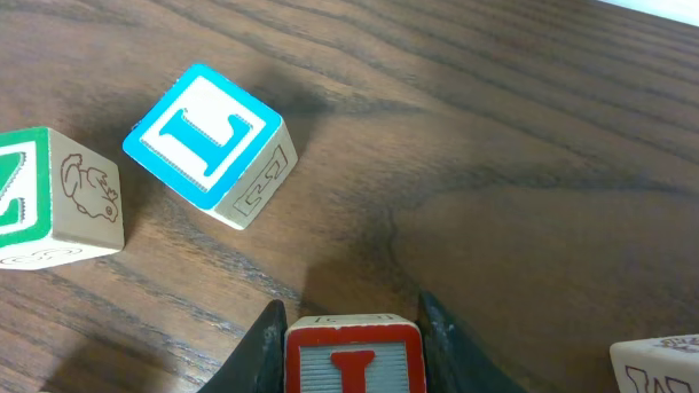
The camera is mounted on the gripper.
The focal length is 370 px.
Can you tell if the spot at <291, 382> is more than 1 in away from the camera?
yep

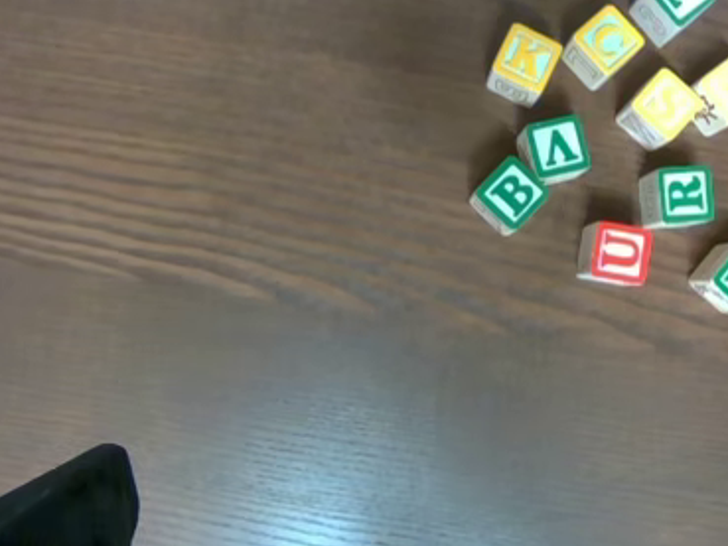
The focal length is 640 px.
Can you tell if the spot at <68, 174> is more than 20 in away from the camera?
nope

